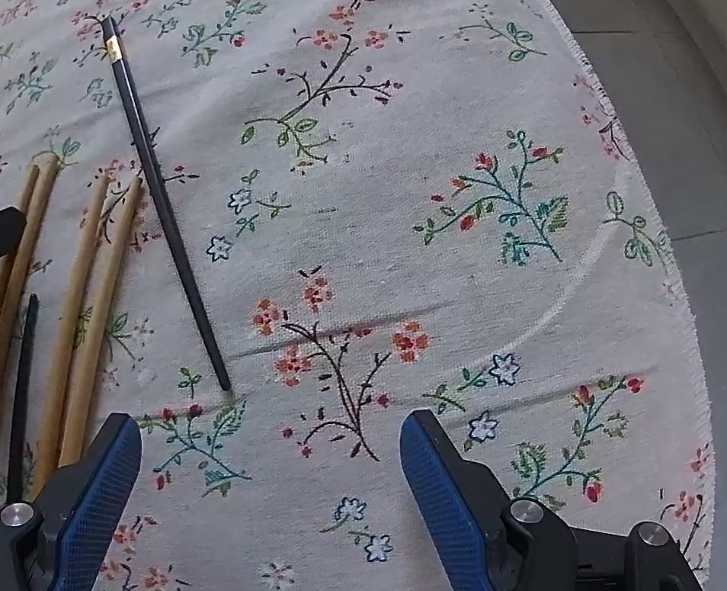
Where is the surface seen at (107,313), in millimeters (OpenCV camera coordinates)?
(-92, 6, 151)

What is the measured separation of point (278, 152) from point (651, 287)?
0.453ft

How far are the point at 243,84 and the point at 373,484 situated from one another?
0.152 meters

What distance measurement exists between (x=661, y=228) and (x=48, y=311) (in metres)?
0.237

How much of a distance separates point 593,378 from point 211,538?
0.130 m

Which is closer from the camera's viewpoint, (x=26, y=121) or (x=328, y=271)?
(x=328, y=271)

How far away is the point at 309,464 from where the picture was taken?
5.30 inches

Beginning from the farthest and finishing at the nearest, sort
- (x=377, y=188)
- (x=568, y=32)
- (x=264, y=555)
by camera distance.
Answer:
(x=568, y=32)
(x=377, y=188)
(x=264, y=555)

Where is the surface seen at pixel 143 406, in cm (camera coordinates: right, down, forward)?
(-7.4, 3.8, 14.4)

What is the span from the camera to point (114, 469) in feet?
0.294

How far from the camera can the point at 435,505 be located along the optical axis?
0.096m

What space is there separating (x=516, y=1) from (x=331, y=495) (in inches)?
8.06

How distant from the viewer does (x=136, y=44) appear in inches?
7.20

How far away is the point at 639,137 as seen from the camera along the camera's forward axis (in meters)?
0.479

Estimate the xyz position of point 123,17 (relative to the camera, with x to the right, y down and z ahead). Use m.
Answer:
(-0.118, -0.148, 0.190)

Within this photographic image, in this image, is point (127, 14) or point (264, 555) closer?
point (264, 555)

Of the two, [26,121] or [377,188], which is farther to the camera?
[26,121]

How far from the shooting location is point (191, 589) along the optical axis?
0.420ft

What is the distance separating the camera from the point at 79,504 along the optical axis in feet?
0.233

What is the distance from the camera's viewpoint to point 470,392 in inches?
5.31

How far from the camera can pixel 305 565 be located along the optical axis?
0.418ft

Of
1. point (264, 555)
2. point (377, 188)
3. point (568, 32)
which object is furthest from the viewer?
point (568, 32)

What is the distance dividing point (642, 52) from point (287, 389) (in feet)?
2.178
